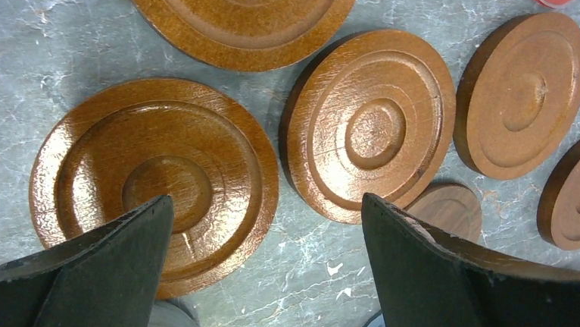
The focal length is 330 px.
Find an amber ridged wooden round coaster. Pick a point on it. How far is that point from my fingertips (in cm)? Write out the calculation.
Where the fingertips would meet: at (265, 200), depth: about 14.9 cm
Amber ridged wooden round coaster: at (160, 137), depth: about 14.4 cm
Forward = object depth - fingertip depth = 14.4 - 14.9 = -0.5 cm
Right of the fingertips: about -4.6 cm
Down from the fingertips: about -2.8 cm
Total distance = sqrt(forward^2 + right^2 + down^2) = sqrt((-0.5)^2 + (-4.6)^2 + (-2.8)^2) = 5.4 cm
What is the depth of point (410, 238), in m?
0.096
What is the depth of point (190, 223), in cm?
16.3
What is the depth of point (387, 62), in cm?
17.0
